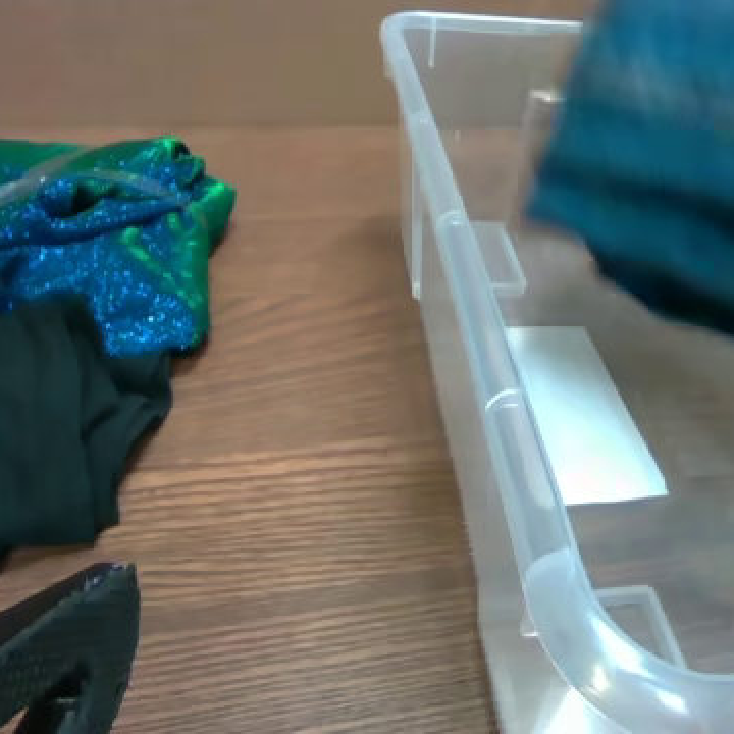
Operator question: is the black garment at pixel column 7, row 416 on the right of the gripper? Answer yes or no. no
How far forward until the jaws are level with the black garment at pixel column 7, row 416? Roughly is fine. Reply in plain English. I'd say 0.15 m.
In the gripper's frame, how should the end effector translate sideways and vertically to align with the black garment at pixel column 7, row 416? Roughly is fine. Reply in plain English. Move 0.18 m left and 0.06 m down.
